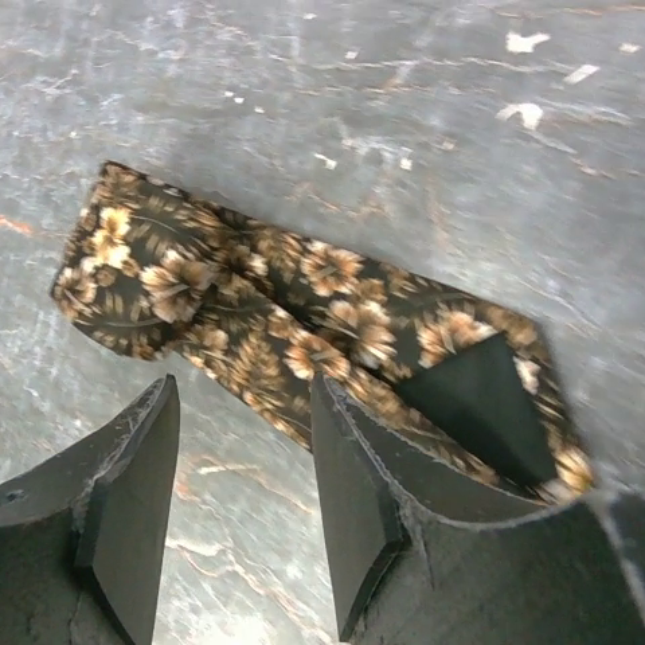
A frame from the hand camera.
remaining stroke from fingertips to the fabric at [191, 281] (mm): 64
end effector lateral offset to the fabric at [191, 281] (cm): 2.0 to the left
